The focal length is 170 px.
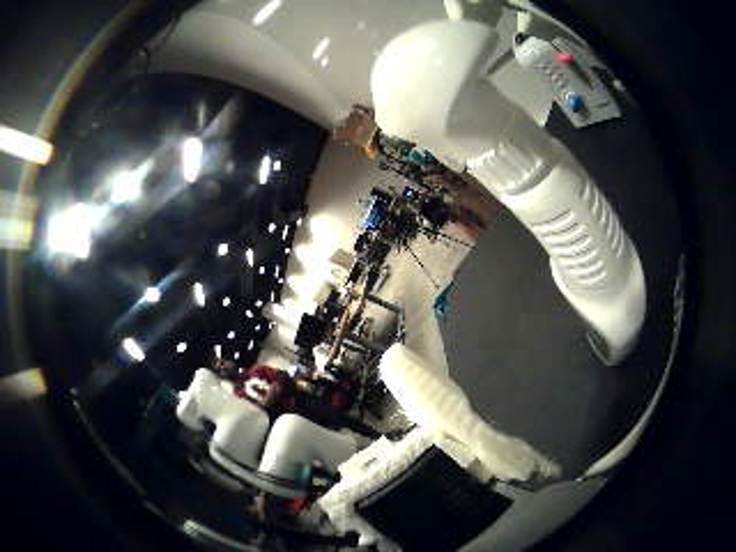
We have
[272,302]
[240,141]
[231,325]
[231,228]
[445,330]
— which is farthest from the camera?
[272,302]

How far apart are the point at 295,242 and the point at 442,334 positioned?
6.585 metres

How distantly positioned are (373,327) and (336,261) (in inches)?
113.52

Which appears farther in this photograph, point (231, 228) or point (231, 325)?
point (231, 325)

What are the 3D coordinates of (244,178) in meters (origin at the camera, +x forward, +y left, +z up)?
(3.017, 2.643, 2.075)

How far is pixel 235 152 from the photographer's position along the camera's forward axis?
2.436m

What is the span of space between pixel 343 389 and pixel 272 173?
4864 mm

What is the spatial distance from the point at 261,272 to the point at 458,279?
594.6cm

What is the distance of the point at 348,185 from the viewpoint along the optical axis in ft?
17.185

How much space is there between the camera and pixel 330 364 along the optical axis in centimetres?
150.0

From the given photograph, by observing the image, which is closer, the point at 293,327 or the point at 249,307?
the point at 249,307

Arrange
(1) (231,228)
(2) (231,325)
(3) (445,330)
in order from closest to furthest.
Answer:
(3) (445,330) < (1) (231,228) < (2) (231,325)

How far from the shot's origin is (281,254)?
589.3 centimetres

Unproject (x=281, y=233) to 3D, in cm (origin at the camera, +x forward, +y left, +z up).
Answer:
(538.8, 279.1, 130.5)

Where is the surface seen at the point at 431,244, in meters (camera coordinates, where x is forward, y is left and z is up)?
(2.740, -1.095, 0.454)

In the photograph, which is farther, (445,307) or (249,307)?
(249,307)

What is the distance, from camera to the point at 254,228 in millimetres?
4067

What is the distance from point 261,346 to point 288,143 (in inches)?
308.12

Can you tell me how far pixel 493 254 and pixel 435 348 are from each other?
143.4 centimetres

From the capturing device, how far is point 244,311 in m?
4.942

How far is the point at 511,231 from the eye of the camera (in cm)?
28.2

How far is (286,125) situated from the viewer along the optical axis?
319.3 centimetres

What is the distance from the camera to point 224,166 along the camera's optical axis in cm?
236.2
